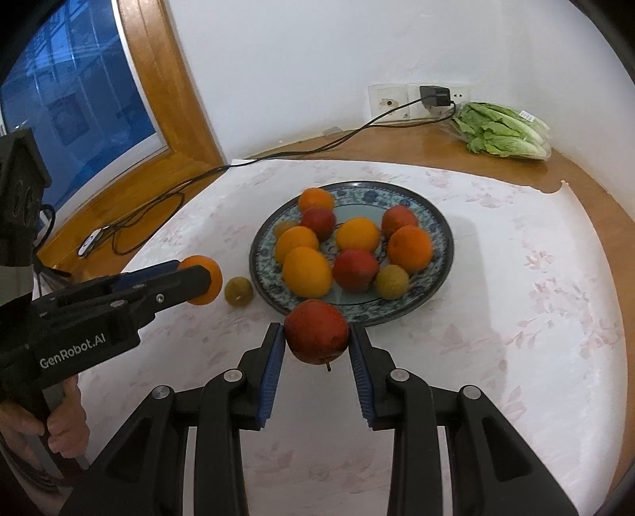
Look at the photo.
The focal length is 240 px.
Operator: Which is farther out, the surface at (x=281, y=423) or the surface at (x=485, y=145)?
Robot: the surface at (x=485, y=145)
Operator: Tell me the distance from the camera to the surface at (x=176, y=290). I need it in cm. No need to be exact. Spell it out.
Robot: twelve centimetres
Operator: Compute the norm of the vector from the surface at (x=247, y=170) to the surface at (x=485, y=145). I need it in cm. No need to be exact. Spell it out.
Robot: forty-three centimetres
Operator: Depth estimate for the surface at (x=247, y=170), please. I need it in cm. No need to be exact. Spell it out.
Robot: forty centimetres
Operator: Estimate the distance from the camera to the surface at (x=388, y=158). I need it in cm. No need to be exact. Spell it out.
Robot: thirty-four centimetres
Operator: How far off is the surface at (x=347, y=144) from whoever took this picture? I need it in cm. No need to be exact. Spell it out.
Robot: forty-one centimetres
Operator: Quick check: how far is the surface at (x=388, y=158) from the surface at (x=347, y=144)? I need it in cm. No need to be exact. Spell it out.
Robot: ten centimetres
